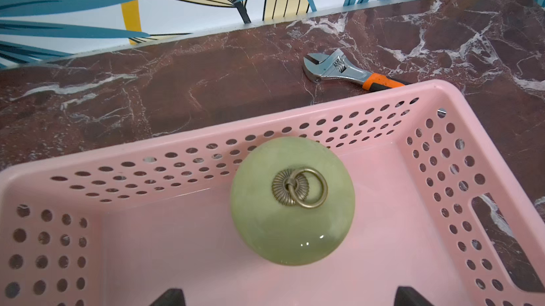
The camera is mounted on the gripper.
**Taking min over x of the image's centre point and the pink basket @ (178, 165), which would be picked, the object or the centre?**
The object

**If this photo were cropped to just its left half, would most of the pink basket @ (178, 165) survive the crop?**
Yes

